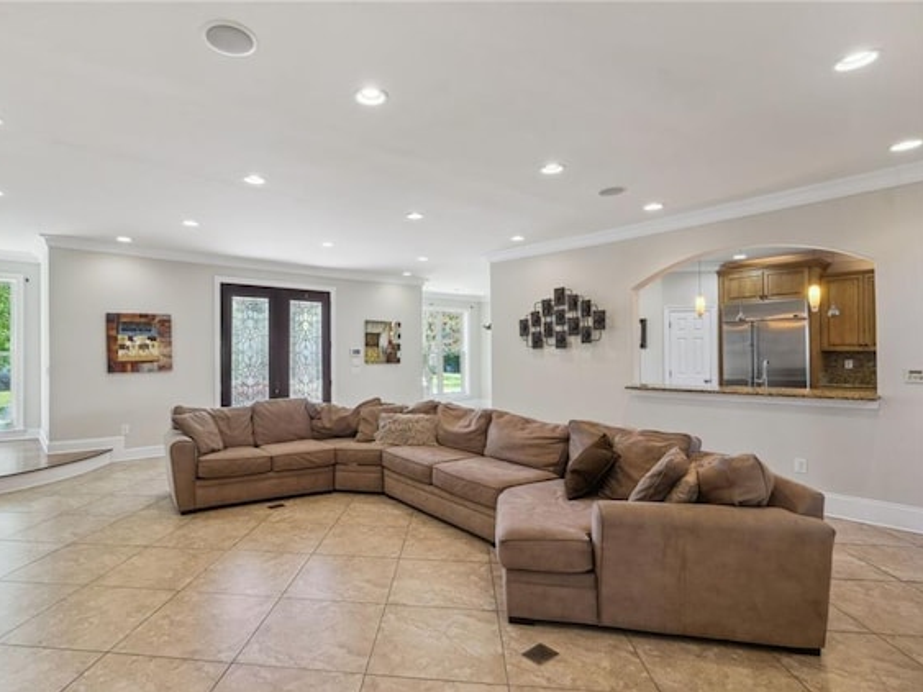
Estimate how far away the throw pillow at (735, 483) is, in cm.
235.5
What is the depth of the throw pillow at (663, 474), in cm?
247.9
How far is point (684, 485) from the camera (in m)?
2.426
